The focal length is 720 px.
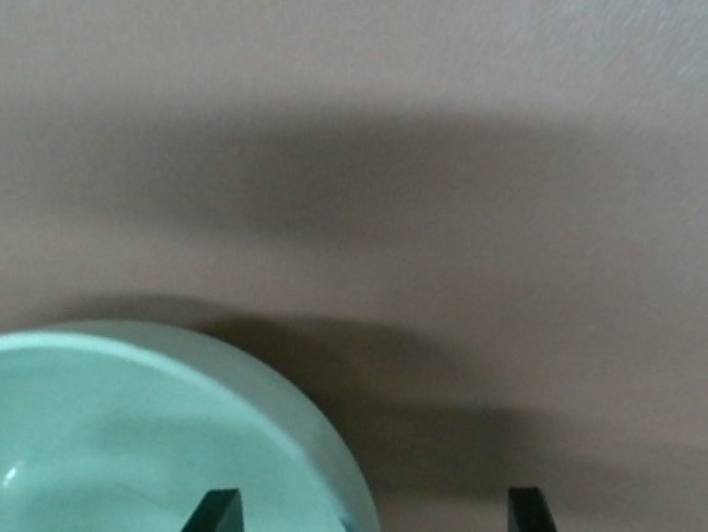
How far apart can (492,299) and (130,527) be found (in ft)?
0.416

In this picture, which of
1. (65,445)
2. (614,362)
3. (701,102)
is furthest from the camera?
(65,445)

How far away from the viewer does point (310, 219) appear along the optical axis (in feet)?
0.624

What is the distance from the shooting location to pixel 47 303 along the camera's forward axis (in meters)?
0.214

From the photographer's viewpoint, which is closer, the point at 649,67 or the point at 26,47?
the point at 649,67

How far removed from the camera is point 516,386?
0.189 meters

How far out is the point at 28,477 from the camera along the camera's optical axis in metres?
0.215

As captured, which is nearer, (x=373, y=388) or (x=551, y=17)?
(x=551, y=17)

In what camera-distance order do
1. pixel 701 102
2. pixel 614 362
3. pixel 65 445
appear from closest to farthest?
pixel 701 102 → pixel 614 362 → pixel 65 445

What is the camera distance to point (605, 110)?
6.57 inches

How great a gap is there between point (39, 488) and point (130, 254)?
0.074 meters

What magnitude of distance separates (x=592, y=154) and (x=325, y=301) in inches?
3.11

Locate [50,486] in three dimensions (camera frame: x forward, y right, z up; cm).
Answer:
(21.6, -8.7, -6.4)

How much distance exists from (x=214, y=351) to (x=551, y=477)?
0.097 meters

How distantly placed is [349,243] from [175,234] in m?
0.048

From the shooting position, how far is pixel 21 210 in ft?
0.683

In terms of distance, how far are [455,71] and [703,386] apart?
0.337 feet

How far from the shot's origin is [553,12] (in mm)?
164

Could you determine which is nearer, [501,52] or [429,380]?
[501,52]

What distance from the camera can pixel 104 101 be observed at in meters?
0.194

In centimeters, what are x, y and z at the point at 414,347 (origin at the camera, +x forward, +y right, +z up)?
(19.3, 1.7, -2.2)

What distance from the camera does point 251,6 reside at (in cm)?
18.0

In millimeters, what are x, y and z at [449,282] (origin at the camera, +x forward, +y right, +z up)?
(186, 25, -4)
